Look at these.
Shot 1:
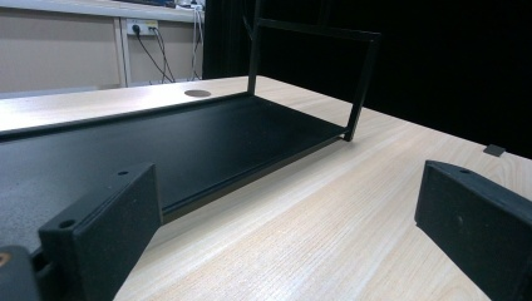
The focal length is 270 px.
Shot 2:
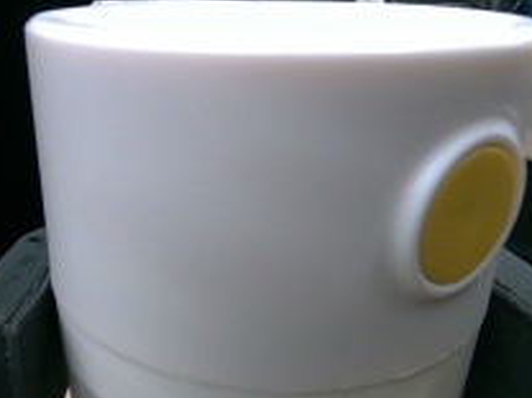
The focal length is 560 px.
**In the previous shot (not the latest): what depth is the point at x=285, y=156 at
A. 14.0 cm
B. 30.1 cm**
B. 30.1 cm

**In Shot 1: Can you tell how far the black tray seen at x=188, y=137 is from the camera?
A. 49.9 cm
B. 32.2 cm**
B. 32.2 cm

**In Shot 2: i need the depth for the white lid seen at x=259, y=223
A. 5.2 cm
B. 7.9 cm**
A. 5.2 cm

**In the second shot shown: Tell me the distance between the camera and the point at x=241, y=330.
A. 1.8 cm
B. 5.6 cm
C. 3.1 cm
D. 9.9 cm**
B. 5.6 cm

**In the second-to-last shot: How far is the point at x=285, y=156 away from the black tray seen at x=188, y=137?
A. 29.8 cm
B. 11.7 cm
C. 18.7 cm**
B. 11.7 cm

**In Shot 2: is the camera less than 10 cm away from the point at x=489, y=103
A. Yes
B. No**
A. Yes

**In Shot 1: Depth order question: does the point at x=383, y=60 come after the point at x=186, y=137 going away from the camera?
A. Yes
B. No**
A. Yes

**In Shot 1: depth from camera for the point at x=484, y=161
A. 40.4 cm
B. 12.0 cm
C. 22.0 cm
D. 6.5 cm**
A. 40.4 cm

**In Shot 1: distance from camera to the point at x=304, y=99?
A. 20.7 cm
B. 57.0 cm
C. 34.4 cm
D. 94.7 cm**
B. 57.0 cm

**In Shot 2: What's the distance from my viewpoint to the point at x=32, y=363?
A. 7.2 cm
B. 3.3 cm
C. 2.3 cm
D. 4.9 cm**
A. 7.2 cm

